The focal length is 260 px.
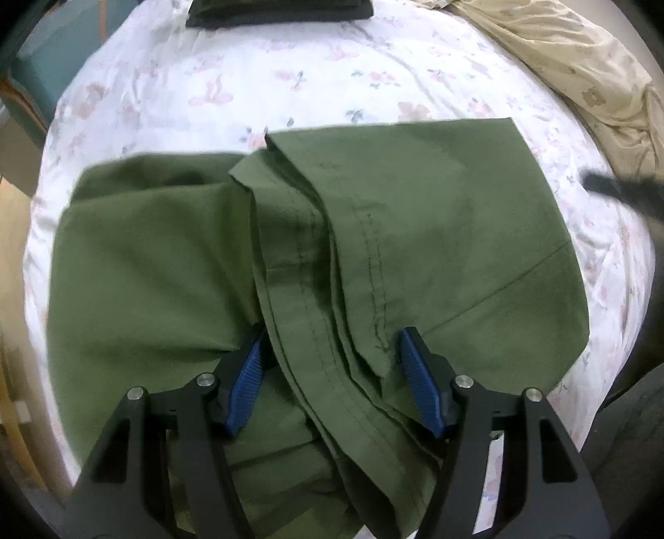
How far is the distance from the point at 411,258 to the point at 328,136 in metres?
0.08

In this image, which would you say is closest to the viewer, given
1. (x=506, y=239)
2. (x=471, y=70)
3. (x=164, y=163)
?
(x=164, y=163)

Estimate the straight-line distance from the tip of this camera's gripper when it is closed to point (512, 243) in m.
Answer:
0.14

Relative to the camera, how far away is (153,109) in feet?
0.60

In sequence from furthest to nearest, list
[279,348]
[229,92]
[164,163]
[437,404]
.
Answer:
[229,92] → [164,163] → [279,348] → [437,404]

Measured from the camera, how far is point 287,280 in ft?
0.34

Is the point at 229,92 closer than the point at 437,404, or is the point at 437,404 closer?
the point at 437,404

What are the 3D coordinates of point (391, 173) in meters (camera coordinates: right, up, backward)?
(0.033, 0.052, -0.134)

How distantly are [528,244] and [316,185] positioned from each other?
0.536 feet

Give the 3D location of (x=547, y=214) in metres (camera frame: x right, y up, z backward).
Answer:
(0.190, 0.046, -0.164)

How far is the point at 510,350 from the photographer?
0.13 metres

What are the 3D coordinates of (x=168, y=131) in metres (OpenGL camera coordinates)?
(-0.153, 0.126, -0.177)

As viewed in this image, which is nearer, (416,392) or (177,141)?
(416,392)

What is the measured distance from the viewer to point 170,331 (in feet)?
0.32

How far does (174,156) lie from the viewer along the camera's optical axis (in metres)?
0.12

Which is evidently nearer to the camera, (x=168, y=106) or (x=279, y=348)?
(x=279, y=348)

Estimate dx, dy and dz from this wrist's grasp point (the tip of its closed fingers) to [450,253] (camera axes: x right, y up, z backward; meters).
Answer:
(0.068, 0.042, -0.006)

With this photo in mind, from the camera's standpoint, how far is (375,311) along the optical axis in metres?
0.11

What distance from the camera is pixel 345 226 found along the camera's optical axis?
0.10 meters

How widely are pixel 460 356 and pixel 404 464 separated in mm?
66

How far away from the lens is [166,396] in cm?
6.4

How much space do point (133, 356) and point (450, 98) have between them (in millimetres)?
377

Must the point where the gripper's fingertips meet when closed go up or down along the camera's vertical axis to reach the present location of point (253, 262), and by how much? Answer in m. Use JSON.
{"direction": "up", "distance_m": 0.036}

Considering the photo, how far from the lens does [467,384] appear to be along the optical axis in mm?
69

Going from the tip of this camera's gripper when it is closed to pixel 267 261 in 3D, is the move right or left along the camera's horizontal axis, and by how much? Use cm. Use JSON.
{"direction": "left", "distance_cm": 2.6}

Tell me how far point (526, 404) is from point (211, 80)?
1.152 feet

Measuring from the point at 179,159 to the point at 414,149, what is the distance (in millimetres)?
149
